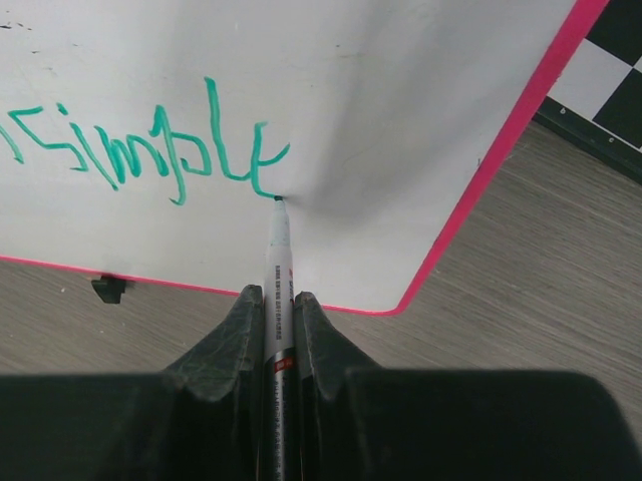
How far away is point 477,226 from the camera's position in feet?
1.074

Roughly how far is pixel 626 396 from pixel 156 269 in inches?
14.85

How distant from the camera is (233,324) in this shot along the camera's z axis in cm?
10.8

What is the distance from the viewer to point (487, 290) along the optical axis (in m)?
0.340

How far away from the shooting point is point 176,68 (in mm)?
129

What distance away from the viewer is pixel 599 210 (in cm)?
32.2

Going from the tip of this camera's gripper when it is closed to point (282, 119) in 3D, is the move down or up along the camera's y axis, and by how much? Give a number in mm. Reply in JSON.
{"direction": "up", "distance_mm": 60}

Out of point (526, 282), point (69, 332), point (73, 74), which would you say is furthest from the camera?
point (69, 332)

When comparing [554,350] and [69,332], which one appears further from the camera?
[69,332]

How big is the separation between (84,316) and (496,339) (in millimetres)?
348

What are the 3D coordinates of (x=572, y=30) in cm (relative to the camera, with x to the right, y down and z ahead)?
(5.6, -4.7, 10.1)

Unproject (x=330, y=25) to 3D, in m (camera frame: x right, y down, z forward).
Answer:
(0.002, -0.054, 0.110)

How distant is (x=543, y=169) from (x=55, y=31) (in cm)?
30.3

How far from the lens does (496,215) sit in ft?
1.065

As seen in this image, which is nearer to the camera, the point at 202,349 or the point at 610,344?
the point at 202,349

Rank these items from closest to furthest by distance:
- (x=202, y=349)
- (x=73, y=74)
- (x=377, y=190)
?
(x=202, y=349)
(x=73, y=74)
(x=377, y=190)

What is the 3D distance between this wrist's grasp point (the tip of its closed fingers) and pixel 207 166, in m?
0.066

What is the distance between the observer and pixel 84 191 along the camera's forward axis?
0.698 feet

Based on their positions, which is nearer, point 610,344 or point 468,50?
point 468,50

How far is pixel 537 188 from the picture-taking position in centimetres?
31.9

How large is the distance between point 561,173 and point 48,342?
0.447 metres

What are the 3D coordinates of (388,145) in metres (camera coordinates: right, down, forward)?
(0.022, -0.031, 0.146)

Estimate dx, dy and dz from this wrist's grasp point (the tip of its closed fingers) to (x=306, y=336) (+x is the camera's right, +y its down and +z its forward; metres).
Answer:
(0.010, 0.002, -0.048)

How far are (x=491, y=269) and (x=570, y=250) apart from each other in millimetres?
57

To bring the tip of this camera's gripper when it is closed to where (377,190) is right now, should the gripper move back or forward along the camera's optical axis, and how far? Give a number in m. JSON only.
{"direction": "forward", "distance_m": 0.023}

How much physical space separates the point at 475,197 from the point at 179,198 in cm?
13.1

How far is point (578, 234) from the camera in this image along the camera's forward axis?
327 mm
